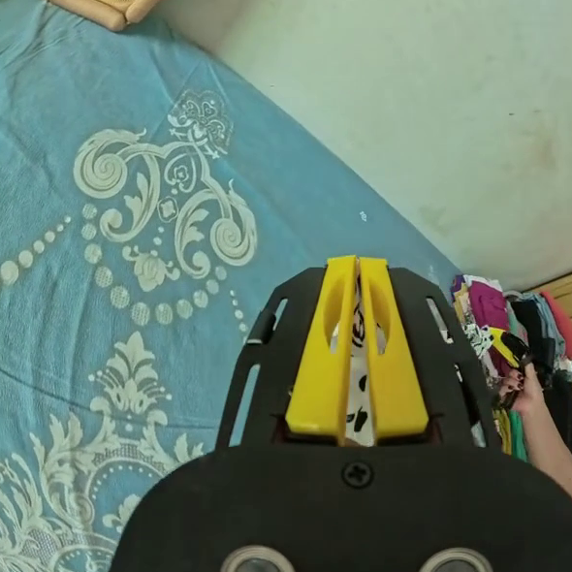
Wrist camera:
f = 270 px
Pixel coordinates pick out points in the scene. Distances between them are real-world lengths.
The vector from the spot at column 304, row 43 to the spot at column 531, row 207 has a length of 119.7 cm.
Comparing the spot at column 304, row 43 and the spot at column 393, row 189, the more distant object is the spot at column 393, row 189.
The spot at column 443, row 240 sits 118.5 cm from the camera.
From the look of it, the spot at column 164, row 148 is 41.1 cm from the camera.
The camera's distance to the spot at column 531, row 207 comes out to 88.1 cm.
